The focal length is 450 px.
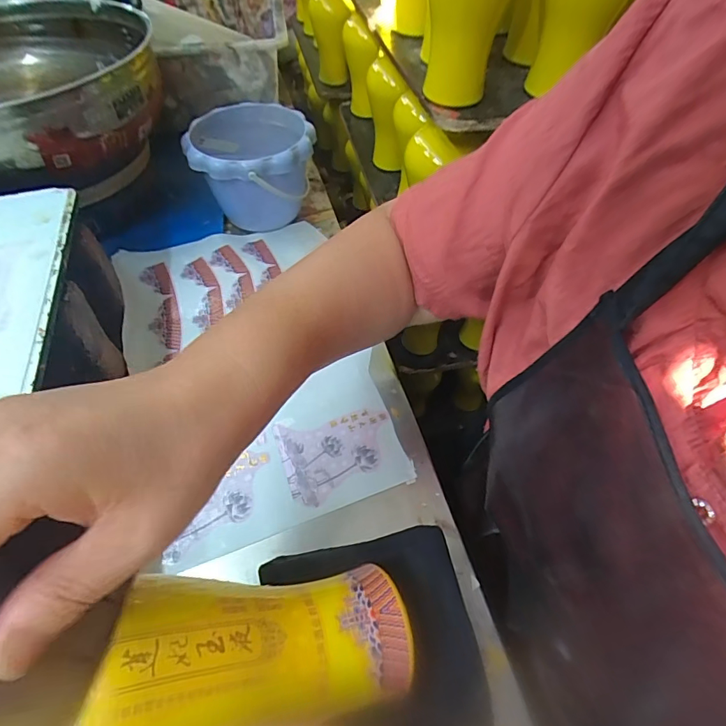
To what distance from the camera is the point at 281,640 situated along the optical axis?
0.210 metres

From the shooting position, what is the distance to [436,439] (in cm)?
99.4

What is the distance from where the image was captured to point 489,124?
478 mm

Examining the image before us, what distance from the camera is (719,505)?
0.648ft

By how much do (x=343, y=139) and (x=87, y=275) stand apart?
1.158 metres

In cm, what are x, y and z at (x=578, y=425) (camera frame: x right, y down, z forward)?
(11.1, 3.2, 23.0)

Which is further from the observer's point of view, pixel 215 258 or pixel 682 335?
pixel 215 258

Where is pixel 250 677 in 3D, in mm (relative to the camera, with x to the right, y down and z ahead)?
(-49, 136, 193)

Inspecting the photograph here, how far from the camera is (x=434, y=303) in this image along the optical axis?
329mm

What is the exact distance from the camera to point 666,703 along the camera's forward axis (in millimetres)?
199

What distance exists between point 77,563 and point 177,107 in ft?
2.704

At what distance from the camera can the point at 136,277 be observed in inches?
21.75

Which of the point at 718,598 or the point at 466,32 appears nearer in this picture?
the point at 718,598

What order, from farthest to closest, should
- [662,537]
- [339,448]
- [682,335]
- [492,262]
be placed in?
[339,448] → [492,262] → [682,335] → [662,537]

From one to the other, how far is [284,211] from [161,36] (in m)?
0.410

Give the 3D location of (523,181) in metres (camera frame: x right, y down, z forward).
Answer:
(0.085, -0.096, 0.237)

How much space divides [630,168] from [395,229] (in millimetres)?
155

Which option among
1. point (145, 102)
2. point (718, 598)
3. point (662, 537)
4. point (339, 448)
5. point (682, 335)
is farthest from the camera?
point (145, 102)

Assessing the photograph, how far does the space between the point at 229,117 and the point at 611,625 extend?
0.675m

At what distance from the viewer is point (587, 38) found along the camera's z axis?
0.482 m

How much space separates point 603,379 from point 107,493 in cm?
21.6

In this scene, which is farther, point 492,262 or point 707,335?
point 492,262

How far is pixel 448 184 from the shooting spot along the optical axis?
0.926ft
